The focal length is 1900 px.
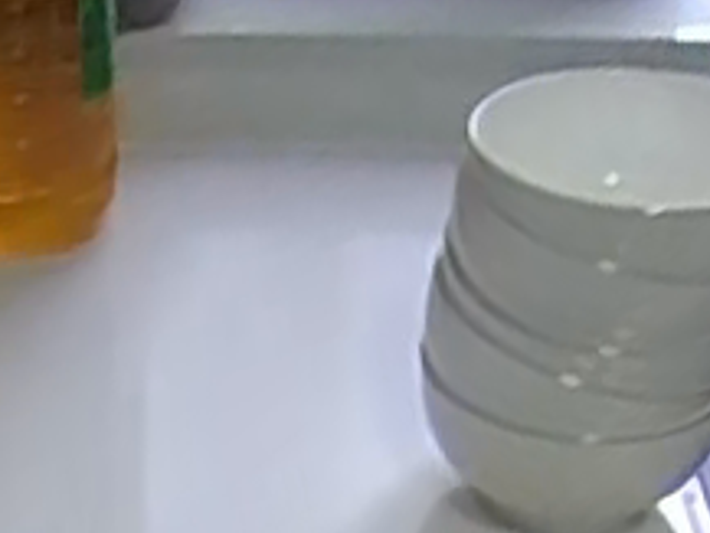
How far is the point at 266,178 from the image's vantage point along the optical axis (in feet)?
3.632

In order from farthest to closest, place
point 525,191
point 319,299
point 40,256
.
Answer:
1. point 319,299
2. point 40,256
3. point 525,191

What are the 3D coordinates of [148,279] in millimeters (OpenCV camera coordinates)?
(-110, 7, 1015)

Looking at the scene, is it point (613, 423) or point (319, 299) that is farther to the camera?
point (319, 299)

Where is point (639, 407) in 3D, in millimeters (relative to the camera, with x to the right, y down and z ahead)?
(110, 54, 736)

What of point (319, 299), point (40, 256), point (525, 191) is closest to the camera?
point (525, 191)

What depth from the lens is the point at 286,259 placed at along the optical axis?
1.086 m

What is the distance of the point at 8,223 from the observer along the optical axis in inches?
39.16

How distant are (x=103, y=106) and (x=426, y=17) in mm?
324

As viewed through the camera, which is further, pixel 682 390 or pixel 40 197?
pixel 40 197

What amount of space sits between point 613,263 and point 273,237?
1.285 ft

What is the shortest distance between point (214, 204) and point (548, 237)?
376mm

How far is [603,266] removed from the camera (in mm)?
715

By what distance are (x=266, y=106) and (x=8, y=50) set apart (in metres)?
0.234

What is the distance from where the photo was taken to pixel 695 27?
1.215 m

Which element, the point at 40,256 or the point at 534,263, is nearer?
the point at 534,263

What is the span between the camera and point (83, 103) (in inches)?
37.64

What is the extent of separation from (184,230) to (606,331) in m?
0.364

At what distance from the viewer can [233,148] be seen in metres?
1.116

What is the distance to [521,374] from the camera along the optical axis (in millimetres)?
744

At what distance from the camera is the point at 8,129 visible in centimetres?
96.8

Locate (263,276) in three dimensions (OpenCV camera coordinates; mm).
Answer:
(-52, 5, 1074)

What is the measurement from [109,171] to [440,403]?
29.5 cm
